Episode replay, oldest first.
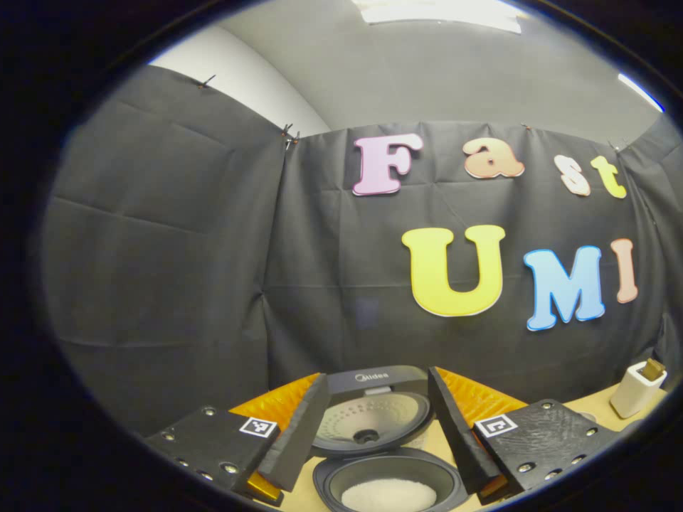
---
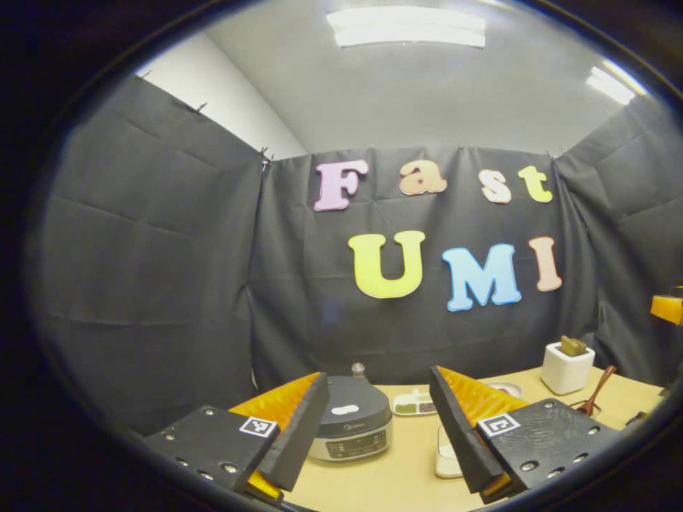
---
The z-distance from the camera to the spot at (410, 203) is 112.4 cm.
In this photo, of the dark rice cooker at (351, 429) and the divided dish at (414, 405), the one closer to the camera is the dark rice cooker.
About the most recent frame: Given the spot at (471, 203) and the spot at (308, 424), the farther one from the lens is the spot at (471, 203).
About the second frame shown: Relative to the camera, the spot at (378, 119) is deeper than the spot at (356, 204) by 129.5 cm.
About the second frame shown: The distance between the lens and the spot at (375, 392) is 41.8 cm.
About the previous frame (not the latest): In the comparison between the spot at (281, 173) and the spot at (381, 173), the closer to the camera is the spot at (381, 173).
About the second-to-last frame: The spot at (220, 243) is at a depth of 75.4 cm.
